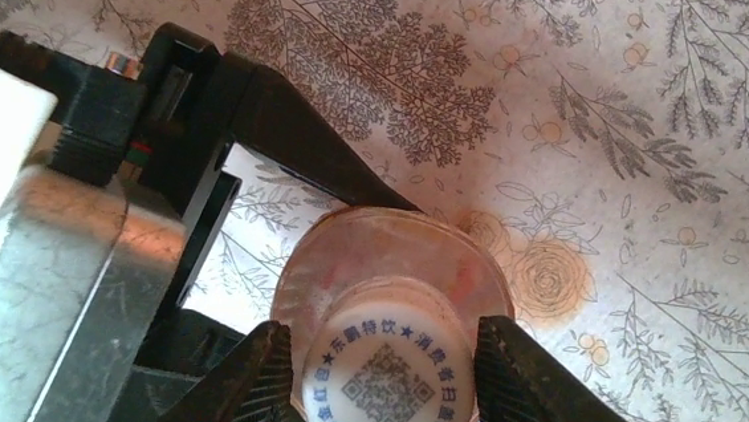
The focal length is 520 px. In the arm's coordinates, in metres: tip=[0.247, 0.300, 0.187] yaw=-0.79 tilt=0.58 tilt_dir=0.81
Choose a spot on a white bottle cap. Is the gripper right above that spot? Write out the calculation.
White bottle cap: pixel (385, 397)
Spot straight below the gripper: (383, 343)
Error right in the image ≈ -0.001 m
Error up in the image ≈ -0.009 m
Image right, in the arm's axes = (cos(yaw), sin(yaw)) = (cos(-0.79), sin(-0.79)) = (0.704, -0.710)
Image up, in the arm's axes = (-sin(yaw), cos(yaw)) = (0.710, 0.704)
Move = error right × image right + error up × image up = -0.001 × (0.704, -0.710) + (-0.009) × (0.710, 0.704) = (-0.007, -0.006) m
New position = tip + move = (0.247, 0.300) + (-0.007, -0.006) = (0.240, 0.294) m
Distance to move = √((-0.007)² + (-0.006)²) = 0.009 m
Lined up (within 0.02 m)? 0.009 < 0.02, so yes
